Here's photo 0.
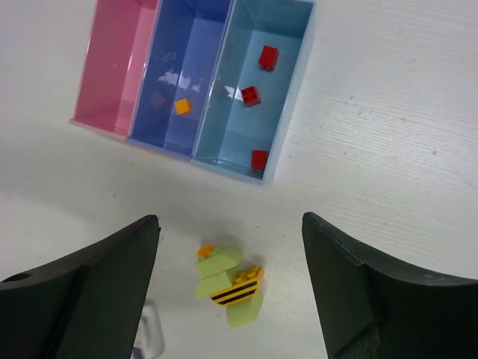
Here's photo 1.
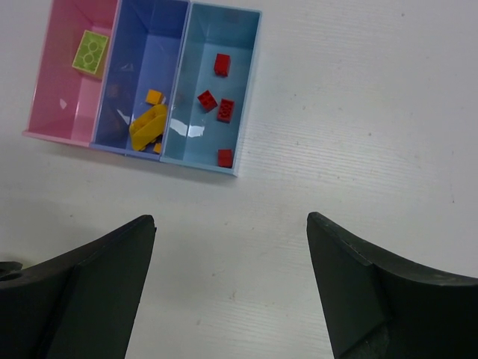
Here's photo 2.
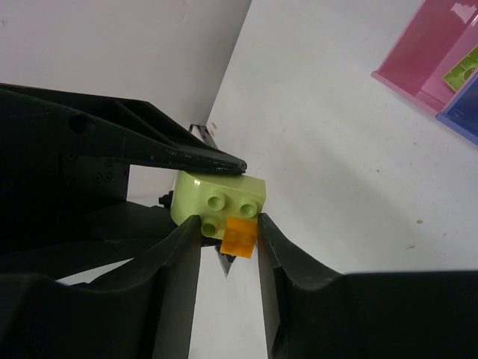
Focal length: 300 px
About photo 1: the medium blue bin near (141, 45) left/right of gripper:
left
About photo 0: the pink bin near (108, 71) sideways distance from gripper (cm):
14.9 left
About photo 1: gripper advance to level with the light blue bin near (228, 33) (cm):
27.1
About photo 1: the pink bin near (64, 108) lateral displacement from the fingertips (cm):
20.6 left
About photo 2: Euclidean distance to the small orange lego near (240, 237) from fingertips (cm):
1.1
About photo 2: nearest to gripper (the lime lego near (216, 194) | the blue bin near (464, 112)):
lime lego
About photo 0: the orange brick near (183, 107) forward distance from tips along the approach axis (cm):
21.2
